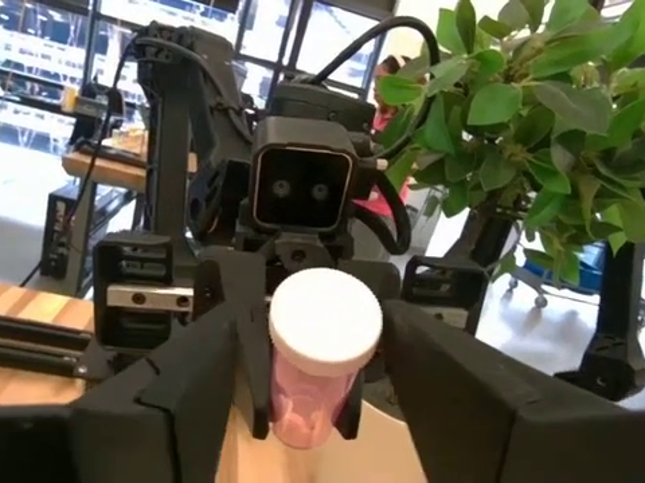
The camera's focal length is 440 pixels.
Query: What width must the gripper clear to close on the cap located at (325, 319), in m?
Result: 0.025
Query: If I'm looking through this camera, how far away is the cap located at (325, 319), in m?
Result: 0.097
